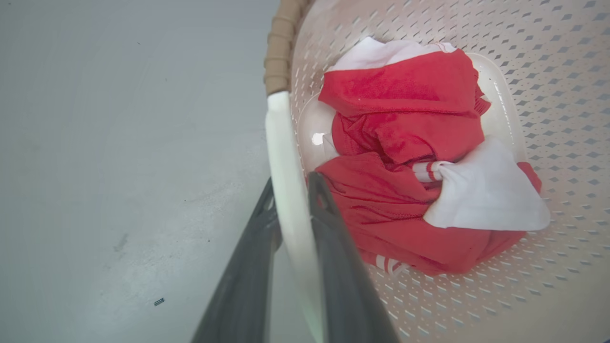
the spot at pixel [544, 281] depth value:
18.2 cm.
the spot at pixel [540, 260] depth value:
19.7 cm.
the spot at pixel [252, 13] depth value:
26.9 cm.
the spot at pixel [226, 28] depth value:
26.7 cm.
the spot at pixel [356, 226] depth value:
20.3 cm.
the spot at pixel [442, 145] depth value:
18.3 cm.
